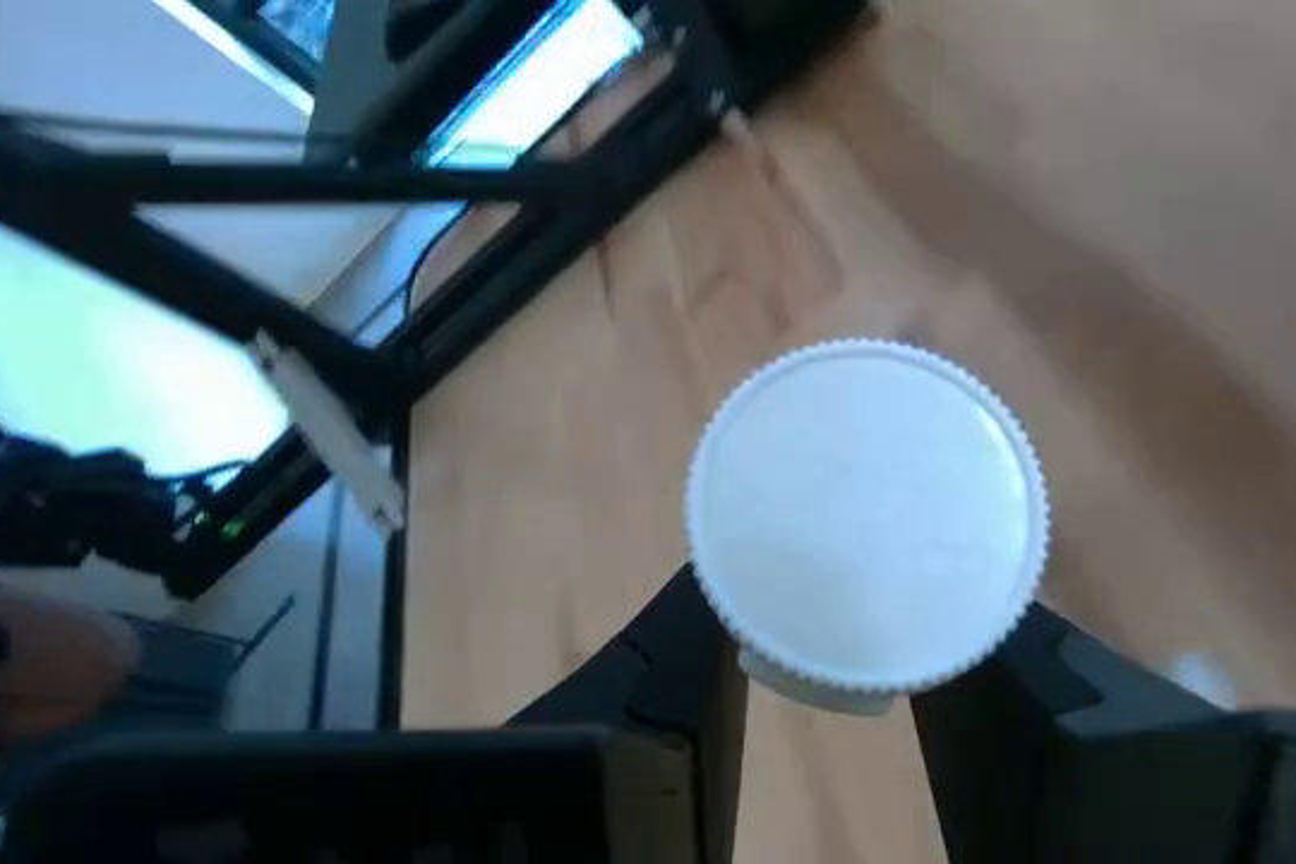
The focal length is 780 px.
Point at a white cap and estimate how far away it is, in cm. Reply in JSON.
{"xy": [867, 490], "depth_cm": 6.1}
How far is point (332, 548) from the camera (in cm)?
53.6
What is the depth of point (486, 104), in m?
0.75
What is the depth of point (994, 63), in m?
0.36
